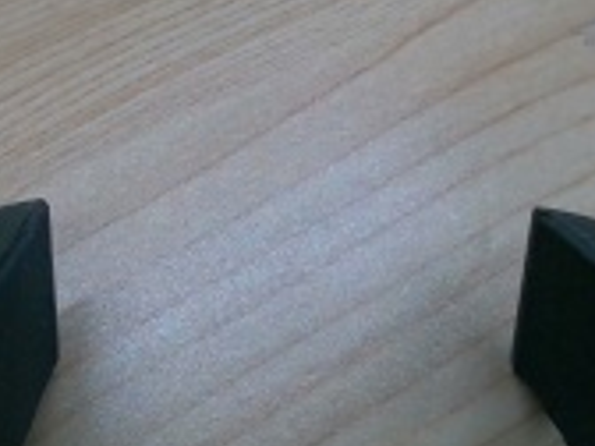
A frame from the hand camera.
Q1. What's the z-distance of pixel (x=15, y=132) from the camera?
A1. 121 mm

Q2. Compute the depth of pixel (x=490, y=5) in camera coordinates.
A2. 145 mm

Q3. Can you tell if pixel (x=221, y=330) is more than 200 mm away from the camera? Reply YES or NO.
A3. NO

